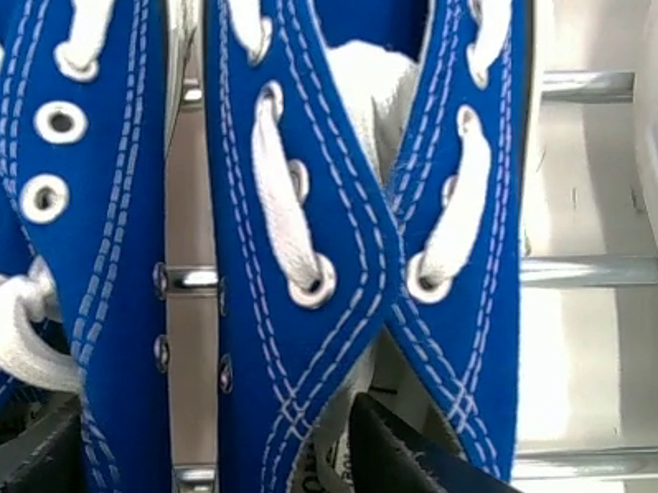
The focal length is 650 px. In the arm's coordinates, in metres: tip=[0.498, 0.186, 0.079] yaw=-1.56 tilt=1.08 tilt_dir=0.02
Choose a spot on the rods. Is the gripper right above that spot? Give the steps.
Rods: pixel (591, 272)
Going straight down, the gripper lands at: (224, 411)
Offset right in the picture ≈ 0.109 m
Offset up in the picture ≈ 0.045 m
Picture right, in the arm's axes = (cos(yaw), sin(yaw)) = (cos(-1.56), sin(-1.56)) = (0.011, -1.000)
Picture up, in the arm's axes = (-sin(yaw), cos(yaw)) = (1.000, 0.011)
Move = offset right × picture right + offset up × picture up = 0.109 × (0.011, -1.000) + 0.045 × (1.000, 0.011) = (0.046, -0.109) m
New position = tip + move = (0.498, 0.186) + (0.046, -0.109) = (0.544, 0.077) m
Length of the move = √(0.046² + (-0.109)²) = 0.118 m
Lined up (within 0.02 m)? 0.118 ≥ 0.02, so no
